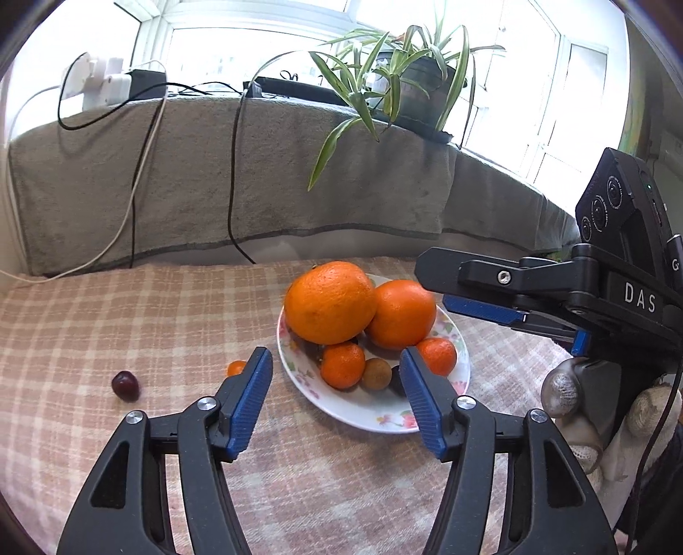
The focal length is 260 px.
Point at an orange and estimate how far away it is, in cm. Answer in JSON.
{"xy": [404, 319], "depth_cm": 21.3}
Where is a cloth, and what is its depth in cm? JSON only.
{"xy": [316, 484], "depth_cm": 13.9}
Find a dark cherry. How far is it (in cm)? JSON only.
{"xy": [124, 384], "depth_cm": 14.0}
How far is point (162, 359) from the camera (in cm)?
18.3
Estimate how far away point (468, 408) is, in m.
0.068
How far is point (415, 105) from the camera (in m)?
0.284
